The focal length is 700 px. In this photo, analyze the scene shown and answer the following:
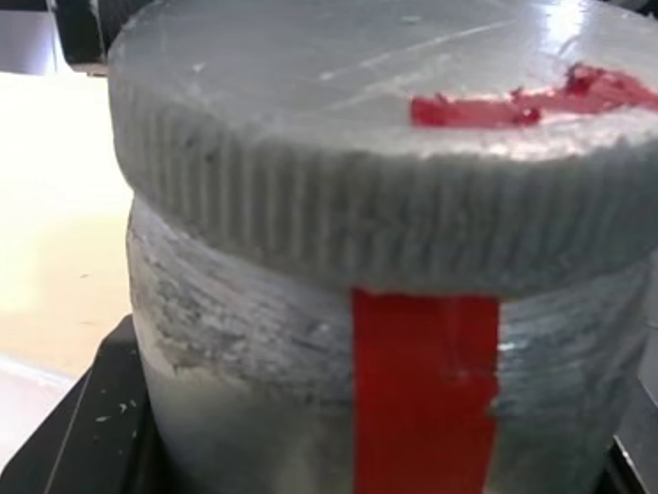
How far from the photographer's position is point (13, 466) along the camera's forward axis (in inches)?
2.44

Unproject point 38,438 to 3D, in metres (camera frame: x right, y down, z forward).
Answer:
(-0.028, 0.018, 0.064)

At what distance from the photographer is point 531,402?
0.179 feet

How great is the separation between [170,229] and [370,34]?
25mm

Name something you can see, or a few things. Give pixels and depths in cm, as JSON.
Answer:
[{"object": "jar", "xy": [336, 471], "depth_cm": 5.5}]

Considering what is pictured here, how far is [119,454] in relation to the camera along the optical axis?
0.060 metres

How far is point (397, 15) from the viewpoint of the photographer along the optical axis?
0.066 m

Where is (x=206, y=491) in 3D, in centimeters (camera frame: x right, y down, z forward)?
(-1.1, 2.2, 6.2)

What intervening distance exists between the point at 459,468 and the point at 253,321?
20mm

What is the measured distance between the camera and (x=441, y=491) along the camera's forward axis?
0.184 ft

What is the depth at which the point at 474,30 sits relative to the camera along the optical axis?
0.064 meters

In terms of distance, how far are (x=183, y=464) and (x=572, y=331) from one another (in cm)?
3.6

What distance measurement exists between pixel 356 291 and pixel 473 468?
18 millimetres

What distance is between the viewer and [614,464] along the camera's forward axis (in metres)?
0.064

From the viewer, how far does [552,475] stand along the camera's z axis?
5.8 cm
